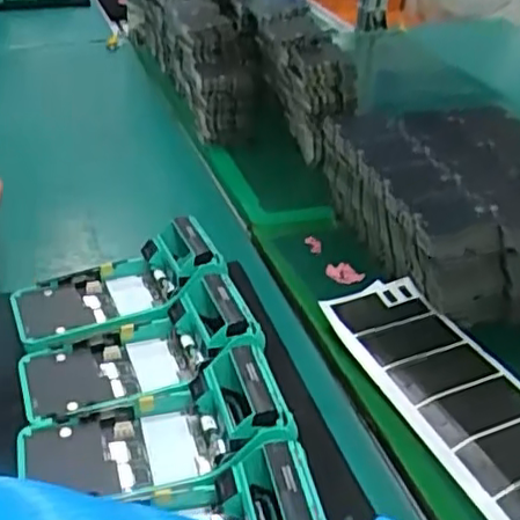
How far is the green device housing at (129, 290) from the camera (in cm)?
58.5
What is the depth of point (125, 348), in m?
0.50
